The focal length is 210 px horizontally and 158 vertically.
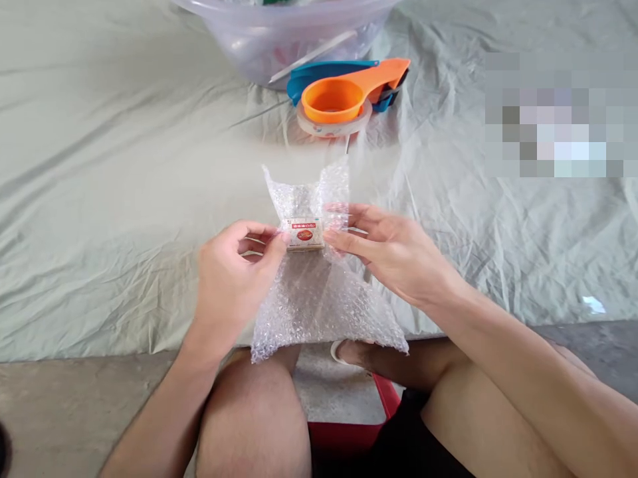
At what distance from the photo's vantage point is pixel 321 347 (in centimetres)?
69.1

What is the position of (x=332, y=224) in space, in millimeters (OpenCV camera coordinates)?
(13, -19, 217)

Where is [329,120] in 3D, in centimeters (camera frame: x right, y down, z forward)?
(1.2, -20.2, 27.7)

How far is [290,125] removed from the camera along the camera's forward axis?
12.60 inches

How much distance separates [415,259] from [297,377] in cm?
77.5

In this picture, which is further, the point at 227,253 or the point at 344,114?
the point at 344,114

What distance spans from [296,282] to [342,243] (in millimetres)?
102

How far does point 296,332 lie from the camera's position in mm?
232

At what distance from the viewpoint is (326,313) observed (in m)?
0.239

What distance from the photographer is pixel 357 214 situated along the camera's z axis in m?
0.230

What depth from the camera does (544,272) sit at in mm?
297

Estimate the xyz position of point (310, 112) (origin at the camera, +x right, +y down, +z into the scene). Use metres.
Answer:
(-0.012, -0.216, 0.272)

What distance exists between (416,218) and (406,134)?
16.8cm

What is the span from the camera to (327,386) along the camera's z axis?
0.673 m

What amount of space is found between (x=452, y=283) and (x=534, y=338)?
75mm

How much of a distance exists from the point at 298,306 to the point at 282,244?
110mm

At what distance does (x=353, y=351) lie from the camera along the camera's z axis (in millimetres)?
583

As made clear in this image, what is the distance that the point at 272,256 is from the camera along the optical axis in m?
0.183

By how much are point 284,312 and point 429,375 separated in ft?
0.941
